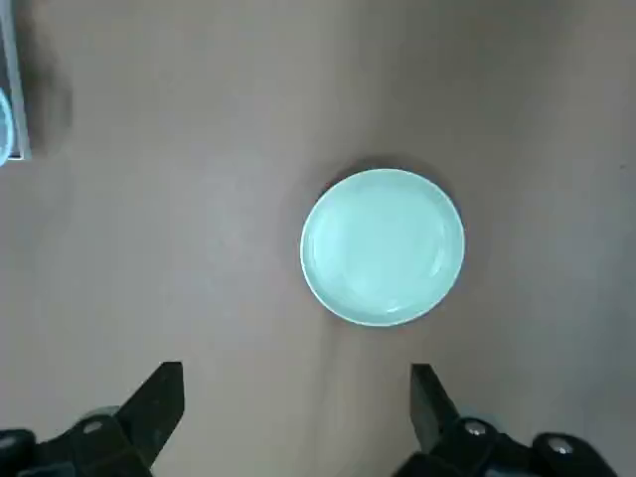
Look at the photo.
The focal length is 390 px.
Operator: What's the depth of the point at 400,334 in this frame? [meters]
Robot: 0.520 m or so.
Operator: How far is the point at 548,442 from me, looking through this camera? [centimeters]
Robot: It's about 9.0 cm away.
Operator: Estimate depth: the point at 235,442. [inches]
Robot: Roughly 22.1 in.
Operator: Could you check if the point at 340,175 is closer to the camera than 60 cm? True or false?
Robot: True.
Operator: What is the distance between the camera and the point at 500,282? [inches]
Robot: 19.7 in or so.
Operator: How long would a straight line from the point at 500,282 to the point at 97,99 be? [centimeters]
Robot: Just about 54.4 cm.
